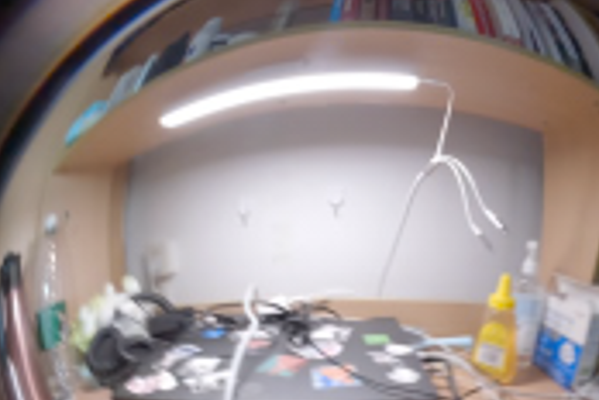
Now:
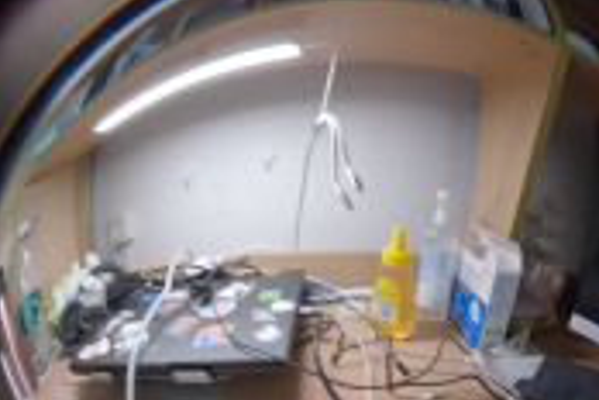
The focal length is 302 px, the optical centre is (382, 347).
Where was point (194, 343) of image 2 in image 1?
[313, 383]
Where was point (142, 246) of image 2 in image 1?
[185, 283]
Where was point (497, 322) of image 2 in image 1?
[588, 361]
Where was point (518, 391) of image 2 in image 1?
out of view
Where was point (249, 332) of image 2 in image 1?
[381, 373]
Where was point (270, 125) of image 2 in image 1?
[338, 167]
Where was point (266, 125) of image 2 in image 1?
[335, 166]
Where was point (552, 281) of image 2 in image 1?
out of view
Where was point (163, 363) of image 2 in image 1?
out of view
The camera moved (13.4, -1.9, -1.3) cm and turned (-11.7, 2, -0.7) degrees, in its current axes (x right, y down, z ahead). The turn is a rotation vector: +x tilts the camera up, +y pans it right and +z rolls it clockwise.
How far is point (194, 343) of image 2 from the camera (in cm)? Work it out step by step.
Match in image 1: (313, 383)
Lens distortion: too large to triangulate
Estimated depth: about 28.7 cm
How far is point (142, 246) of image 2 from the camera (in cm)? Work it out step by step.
Match in image 1: (185, 283)
Lens distortion: too large to triangulate
Estimated depth: about 57.4 cm
